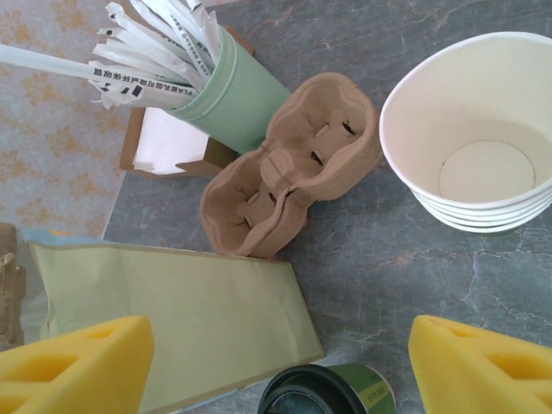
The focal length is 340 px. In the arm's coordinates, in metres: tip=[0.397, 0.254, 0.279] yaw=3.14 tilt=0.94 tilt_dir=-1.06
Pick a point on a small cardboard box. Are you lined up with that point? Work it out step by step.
Small cardboard box: at (219, 155)
Going straight down, the gripper lands at: (444, 321)
Error right in the picture ≈ -0.245 m
Error up in the picture ≈ 0.217 m
Picture right, in the arm's axes = (cos(yaw), sin(yaw)) = (cos(3.14), sin(3.14)) = (-1.000, 0.002)
Picture up, in the arm's axes = (-sin(yaw), cos(yaw)) = (-0.002, -1.000)
Move = error right * picture right + error up * picture up = -0.245 * (-1.000, 0.002) + 0.217 * (-0.002, -1.000) = (0.245, -0.217) m
New position = tip + move = (0.397, 0.254) + (0.245, -0.217) = (0.642, 0.037) m
Distance to move = sqrt(0.245^2 + (-0.217)^2) = 0.327 m
Lined up (within 0.02 m)? 0.327 >= 0.02, so no
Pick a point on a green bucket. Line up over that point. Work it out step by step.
Green bucket: at (240, 98)
Going straight down, the gripper lands at: (444, 321)
Error right in the picture ≈ -0.140 m
Error up in the picture ≈ 0.218 m
Picture right, in the arm's axes = (cos(yaw), sin(yaw)) = (cos(3.14), sin(3.14)) = (-1.000, 0.002)
Picture up, in the arm's axes = (-sin(yaw), cos(yaw)) = (-0.002, -1.000)
Move = error right * picture right + error up * picture up = -0.140 * (-1.000, 0.002) + 0.218 * (-0.002, -1.000) = (0.140, -0.218) m
New position = tip + move = (0.397, 0.254) + (0.140, -0.218) = (0.537, 0.036) m
Distance to move = sqrt(0.140^2 + (-0.218)^2) = 0.259 m
Lined up to begin with (within 0.02 m)? 0.259 >= 0.02, so no
